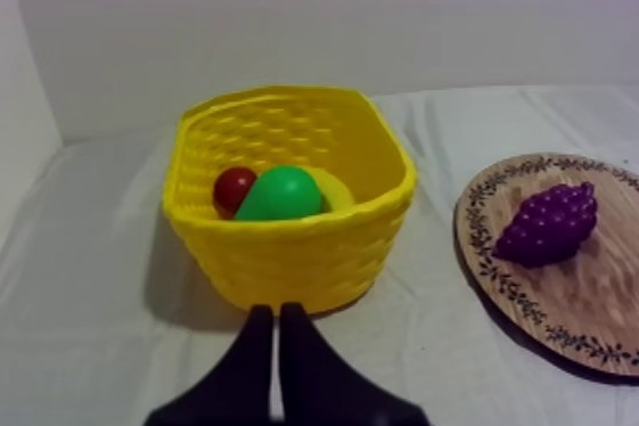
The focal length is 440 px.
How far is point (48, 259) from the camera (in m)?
0.469
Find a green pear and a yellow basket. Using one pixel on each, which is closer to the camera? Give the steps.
Green pear: pixel (281, 194), depth ≈ 36.6 cm
Yellow basket: pixel (223, 256), depth ≈ 30.5 cm
Comparison: 30.5 < 36.6
Answer: yellow basket
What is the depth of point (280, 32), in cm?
62.3
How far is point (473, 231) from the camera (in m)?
0.377
